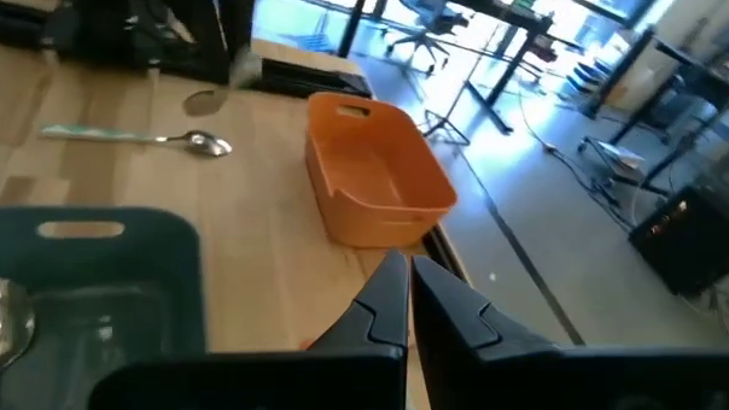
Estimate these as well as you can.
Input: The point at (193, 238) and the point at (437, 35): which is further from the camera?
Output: point at (437, 35)
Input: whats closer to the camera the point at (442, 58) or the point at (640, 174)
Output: point at (640, 174)
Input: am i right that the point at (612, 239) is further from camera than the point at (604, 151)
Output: no
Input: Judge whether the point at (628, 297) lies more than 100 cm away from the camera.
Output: yes
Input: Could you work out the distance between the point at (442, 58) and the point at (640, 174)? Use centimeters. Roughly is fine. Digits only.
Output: 190
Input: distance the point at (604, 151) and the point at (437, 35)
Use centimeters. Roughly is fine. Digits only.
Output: 169
